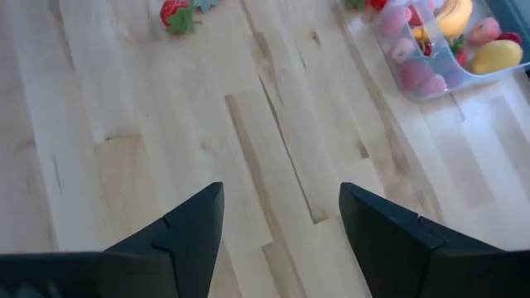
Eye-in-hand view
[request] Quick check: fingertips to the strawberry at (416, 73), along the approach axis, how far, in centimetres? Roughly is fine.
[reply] 21 centimetres
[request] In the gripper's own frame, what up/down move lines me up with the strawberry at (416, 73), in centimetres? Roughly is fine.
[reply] 3 centimetres up
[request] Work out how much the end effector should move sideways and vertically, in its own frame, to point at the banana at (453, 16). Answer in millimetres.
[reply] 214 millimetres to the right and 92 millimetres up
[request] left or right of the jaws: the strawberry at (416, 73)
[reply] right
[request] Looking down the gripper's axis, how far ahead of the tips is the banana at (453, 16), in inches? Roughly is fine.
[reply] 10 inches
